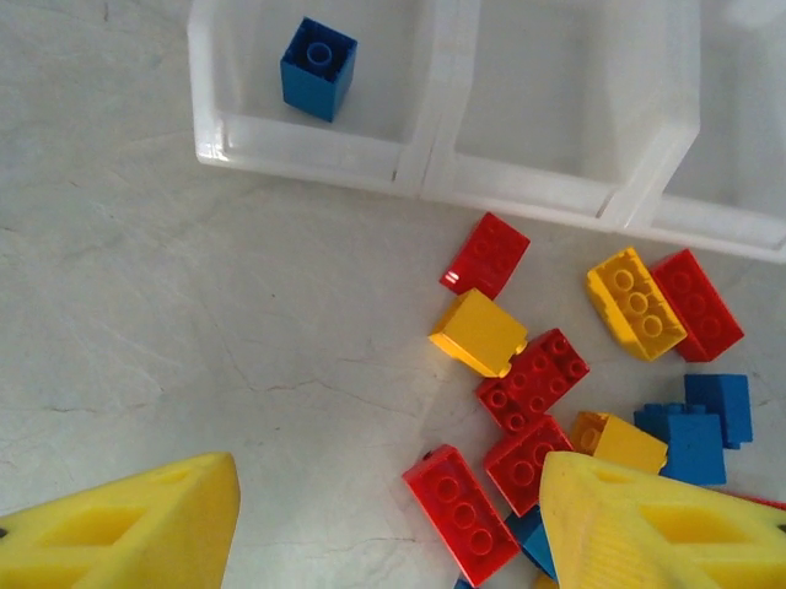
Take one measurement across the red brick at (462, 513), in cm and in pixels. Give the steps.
Physical span ≈ 3.2 cm
Endpoints: (436, 530), (487, 498)
Span in the image = √((487 − 436)² + (530 − 498)²) = 60 px
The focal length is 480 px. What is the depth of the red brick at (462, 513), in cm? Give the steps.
Distance from the camera = focal length × physical span ÷ span in the image = 480 × 3.2 ÷ 60 = 25.6 cm
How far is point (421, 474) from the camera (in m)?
0.249
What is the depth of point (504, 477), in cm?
25.7
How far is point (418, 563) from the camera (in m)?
0.263
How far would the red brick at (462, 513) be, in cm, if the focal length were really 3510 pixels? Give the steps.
Distance from the camera = focal length × physical span ÷ span in the image = 3510 × 3.2 ÷ 60 = 187.2 cm
